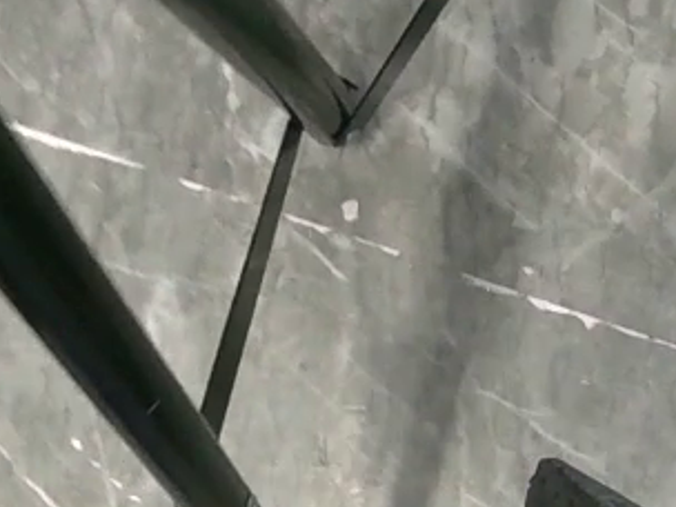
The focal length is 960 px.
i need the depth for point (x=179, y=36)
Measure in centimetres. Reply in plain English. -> Point (x=179, y=36) is at a depth of 34.3 centimetres.
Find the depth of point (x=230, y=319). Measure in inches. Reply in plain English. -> The estimated depth of point (x=230, y=319) from the camera is 12.8 inches.
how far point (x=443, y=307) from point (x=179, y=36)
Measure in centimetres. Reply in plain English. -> As the crow flies, point (x=443, y=307) to point (x=179, y=36) is 13.3 centimetres.
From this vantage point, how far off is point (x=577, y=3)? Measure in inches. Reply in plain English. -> The camera is separated from point (x=577, y=3) by 12.5 inches.
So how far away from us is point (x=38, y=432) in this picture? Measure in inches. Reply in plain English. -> Relative to the camera, point (x=38, y=432) sits at a depth of 13.4 inches.
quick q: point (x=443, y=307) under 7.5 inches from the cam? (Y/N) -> N.
